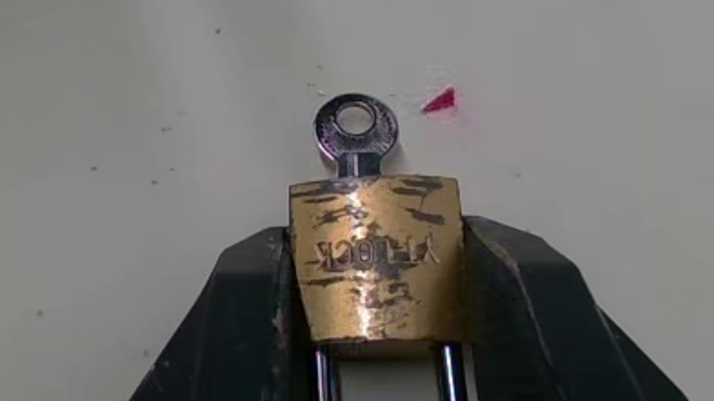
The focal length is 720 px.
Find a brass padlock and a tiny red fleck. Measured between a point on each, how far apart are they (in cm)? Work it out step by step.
Brass padlock: at (376, 240), depth ≈ 9.3 cm
Tiny red fleck: at (446, 100), depth ≈ 11.6 cm
Offset across the image ≈ 2.5 cm
Depth offset = 11.6 − 9.3 = 2.3 cm
Total distance = √(offset across the image² + depth offset²) = √(2.5² + 2.3²) = 3.4 cm
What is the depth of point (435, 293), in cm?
9.0
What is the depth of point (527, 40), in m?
0.121
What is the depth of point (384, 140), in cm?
10.7
